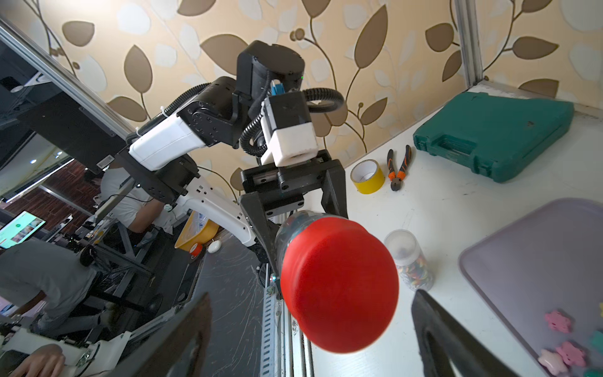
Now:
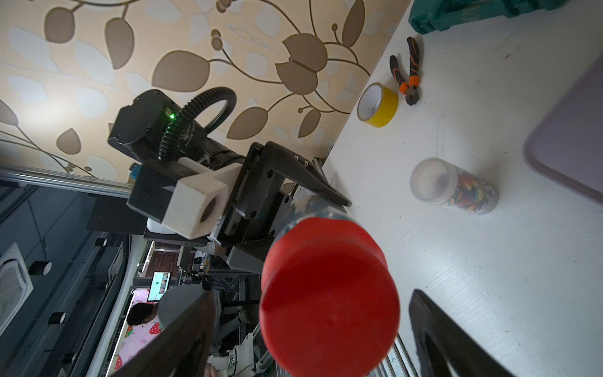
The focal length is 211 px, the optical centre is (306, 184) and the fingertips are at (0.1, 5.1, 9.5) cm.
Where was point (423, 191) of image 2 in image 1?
[391, 252]
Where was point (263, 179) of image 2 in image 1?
[312, 176]
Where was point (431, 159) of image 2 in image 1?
[407, 232]
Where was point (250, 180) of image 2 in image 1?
[304, 168]
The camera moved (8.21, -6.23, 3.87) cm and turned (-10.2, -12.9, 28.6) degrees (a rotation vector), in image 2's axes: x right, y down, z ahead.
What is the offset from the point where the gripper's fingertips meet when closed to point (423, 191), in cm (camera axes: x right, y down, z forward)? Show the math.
Same point in image 1: (391, 252)
Lens distortion: small
Corrected for the turn = (391, 252) rotated by (10.2, 12.9, -28.6) degrees = (465, 154)
Disparity in x = 465 − 423 = 42 px
Pixels from centre = 465 − 306 = 159 px
Depth = (focal length × move right − pixels from centre × move ahead) / disparity = (211 × 8.21 − 159 × 3.87) / 42 = (1732.31 − 615.33) / 42 = 1116.98 / 42 = 26.6 cm
Right of the camera = (x − centre x) × depth / focal length = (423 − 306) × 26.6 / 211 = 14.7 cm
Down from the camera = (y − centre y) × depth / focal length = (191 − 184) × 26.6 / 211 = 0.9 cm
From the fingertips = (right, down, depth) − fingertips = (14.7, 0.9, 26.6) − (0.1, 5.1, 9.5) = (14.6, -4.2, 17.1) cm
Between the fingers? no
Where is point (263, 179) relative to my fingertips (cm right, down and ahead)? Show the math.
Same point in image 1: (312, 176)
Lens distortion: small
Corrected for the turn = (312, 176) rotated by (10.2, 12.9, -28.6) degrees = (345, 124)
Disparity in x = 345 − 263 = 82 px
Pixels from centre = 345 − 306 = 39 px
Depth = (focal length × move right − pixels from centre × move ahead) / disparity = (211 × 8.21 − 39 × 3.87) / 82 = (1732.31 − 150.93) / 82 = 1581.38 / 82 = 19.3 cm
Right of the camera = (x − centre x) × depth / focal length = (263 − 306) × 19.3 / 211 = -3.9 cm
Down from the camera = (y − centre y) × depth / focal length = (179 − 184) × 19.3 / 211 = -0.5 cm
From the fingertips = (right, down, depth) − fingertips = (-3.9, -0.5, 19.3) − (0.1, 5.1, 9.5) = (-4.0, -5.6, 9.8) cm
Between the fingers? no
